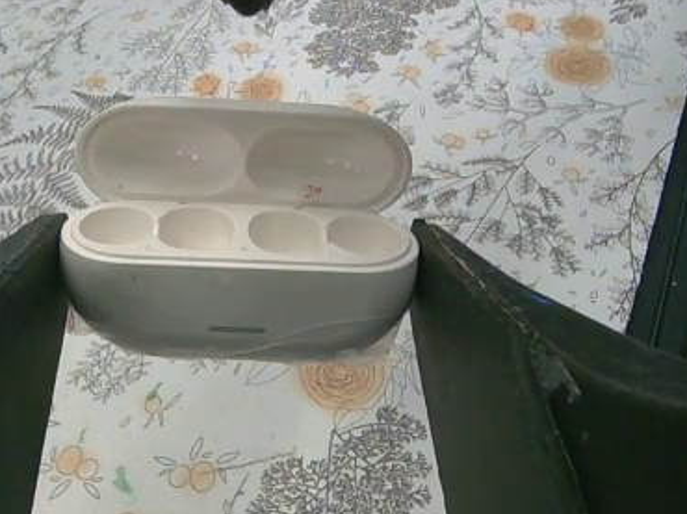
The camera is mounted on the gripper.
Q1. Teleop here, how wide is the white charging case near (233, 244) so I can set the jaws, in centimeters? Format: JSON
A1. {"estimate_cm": 6.4}

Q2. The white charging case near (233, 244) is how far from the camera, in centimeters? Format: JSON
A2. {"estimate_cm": 13.0}

